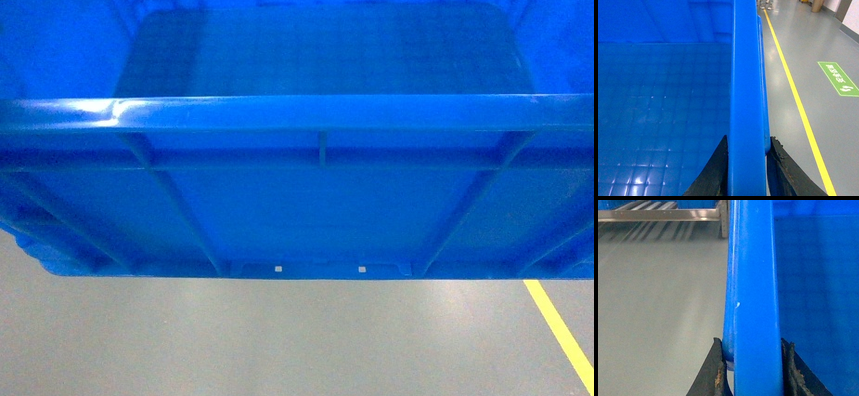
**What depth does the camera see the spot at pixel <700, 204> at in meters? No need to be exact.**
Approximately 1.78 meters.

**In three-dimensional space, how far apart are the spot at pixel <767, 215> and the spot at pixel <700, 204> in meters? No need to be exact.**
Best guess: 1.82 meters.

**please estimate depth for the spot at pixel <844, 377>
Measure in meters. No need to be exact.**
Roughly 0.22 meters.

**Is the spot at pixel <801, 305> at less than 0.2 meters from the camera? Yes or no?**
No.

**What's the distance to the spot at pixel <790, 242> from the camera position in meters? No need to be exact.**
The spot at pixel <790, 242> sits about 0.28 meters away.

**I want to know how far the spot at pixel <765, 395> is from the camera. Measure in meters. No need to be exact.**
Its depth is about 0.07 meters.

